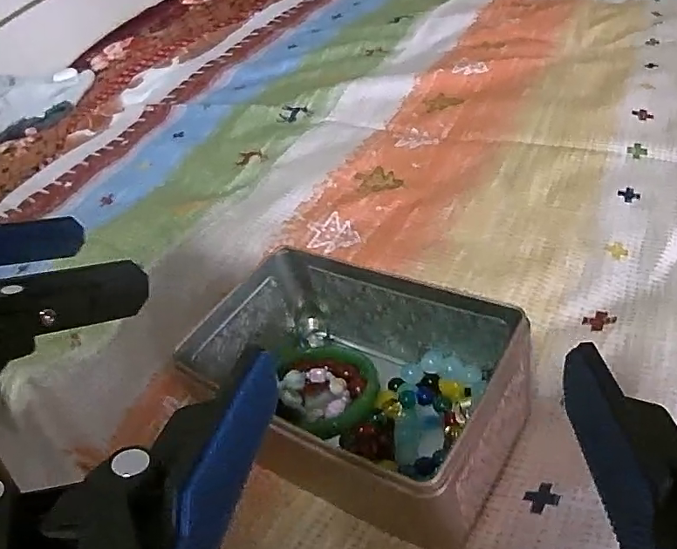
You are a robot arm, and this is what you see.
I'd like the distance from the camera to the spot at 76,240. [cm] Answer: 23.2 cm
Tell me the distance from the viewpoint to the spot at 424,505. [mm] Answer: 172 mm
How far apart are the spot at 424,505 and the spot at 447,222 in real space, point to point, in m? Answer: 0.231 m
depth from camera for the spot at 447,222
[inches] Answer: 14.4 in
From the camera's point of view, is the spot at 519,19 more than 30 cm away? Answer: yes
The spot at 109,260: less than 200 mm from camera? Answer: no
